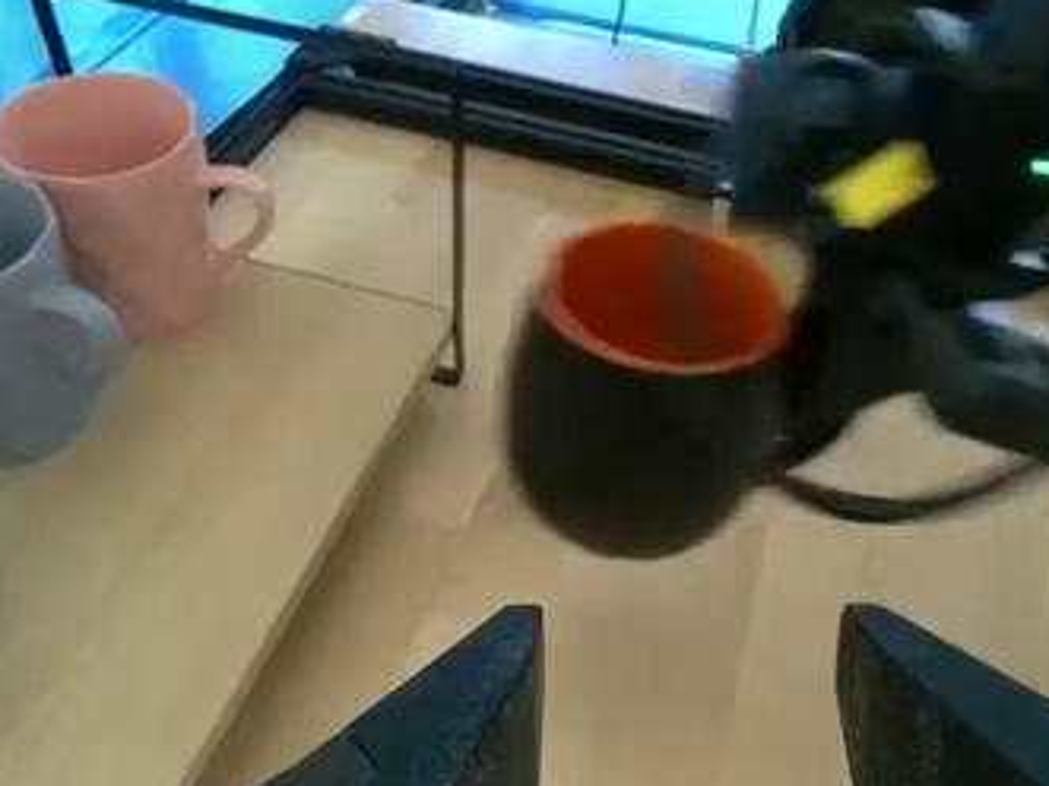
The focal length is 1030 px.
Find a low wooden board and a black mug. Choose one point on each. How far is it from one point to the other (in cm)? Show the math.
Low wooden board: at (134, 546), depth: about 42.7 cm
Black mug: at (641, 388), depth: about 33.0 cm
Offset in the image plane: about 21.5 cm
Depth offset = 42.7 - 33.0 = 9.7 cm
Total distance = sqrt(offset in the image plane^2 + depth offset^2) = sqrt(21.5^2 + 9.7^2) = 23.6 cm
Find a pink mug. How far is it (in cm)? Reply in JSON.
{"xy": [93, 134], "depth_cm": 47.3}
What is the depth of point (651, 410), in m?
0.335
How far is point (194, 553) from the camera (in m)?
0.428
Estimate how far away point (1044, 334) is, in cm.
63.7
